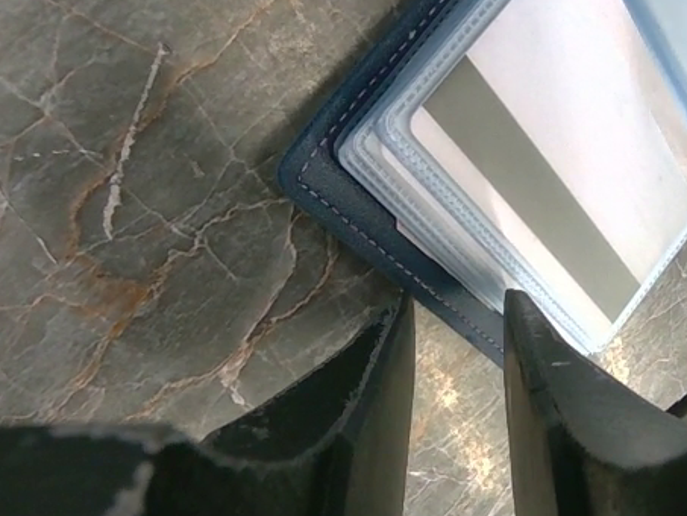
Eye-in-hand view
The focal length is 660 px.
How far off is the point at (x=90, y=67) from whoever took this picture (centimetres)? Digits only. 11.2
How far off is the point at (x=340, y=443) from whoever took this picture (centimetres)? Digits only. 7.1
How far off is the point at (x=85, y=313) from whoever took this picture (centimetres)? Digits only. 12.8
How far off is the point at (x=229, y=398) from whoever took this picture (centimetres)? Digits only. 14.6
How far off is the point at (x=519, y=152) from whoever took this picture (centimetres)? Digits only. 13.0
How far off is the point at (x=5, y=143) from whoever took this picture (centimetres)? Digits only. 11.3
